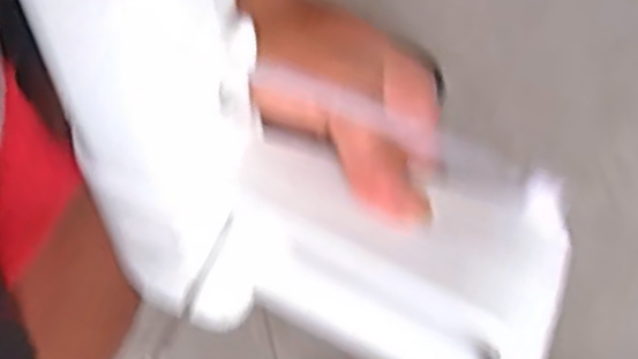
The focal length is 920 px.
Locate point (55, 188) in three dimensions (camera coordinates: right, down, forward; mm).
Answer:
(-147, 5, 497)

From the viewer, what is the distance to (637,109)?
2.672 feet

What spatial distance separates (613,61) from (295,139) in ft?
1.831

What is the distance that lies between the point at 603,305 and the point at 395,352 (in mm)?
437

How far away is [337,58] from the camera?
31.6 cm

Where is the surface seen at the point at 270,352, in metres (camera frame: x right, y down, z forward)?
(-0.040, 0.137, 0.736)

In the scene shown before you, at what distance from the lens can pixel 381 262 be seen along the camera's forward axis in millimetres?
328

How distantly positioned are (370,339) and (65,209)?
0.727 ft

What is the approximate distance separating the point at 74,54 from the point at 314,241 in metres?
0.114

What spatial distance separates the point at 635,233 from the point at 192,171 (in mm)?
563

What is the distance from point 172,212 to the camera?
1.093ft

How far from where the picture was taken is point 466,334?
12.98 inches

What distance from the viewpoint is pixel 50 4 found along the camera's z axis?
25.6 centimetres

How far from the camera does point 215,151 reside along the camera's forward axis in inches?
12.25

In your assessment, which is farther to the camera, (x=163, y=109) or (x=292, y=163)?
(x=292, y=163)

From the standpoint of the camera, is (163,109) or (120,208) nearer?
(163,109)

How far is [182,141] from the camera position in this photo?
30.0cm

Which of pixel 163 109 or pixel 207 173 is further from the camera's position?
pixel 207 173

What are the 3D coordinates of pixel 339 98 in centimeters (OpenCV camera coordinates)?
(0.6, -2.7, 30.2)

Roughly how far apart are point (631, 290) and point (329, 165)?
50.9 centimetres

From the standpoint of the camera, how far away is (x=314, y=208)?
0.335m
